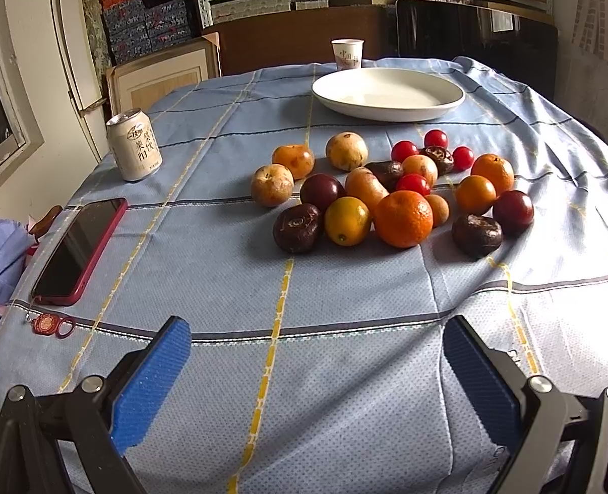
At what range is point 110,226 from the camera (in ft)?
0.99

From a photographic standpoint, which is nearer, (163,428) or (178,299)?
(163,428)

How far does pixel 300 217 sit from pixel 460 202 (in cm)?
14.5

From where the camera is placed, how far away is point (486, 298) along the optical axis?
0.532 ft

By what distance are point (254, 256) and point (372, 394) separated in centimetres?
15.2

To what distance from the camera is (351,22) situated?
1.18 m

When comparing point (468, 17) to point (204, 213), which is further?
point (468, 17)

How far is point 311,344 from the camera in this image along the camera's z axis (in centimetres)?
17.5

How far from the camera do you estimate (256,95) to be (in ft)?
1.91

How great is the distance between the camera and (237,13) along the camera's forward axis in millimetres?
1181

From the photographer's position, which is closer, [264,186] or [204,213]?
[264,186]

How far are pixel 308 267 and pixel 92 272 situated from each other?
0.22 metres

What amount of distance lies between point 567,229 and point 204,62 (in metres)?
1.53

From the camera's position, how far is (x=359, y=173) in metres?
0.25

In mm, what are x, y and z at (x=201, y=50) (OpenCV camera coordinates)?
(-502, -934, 1217)

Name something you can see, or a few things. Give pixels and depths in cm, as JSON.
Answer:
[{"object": "blue cloth", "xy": [371, 406], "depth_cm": 13.2}]

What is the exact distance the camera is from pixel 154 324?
209mm

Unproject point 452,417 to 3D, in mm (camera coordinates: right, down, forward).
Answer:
(70, 83, 121)
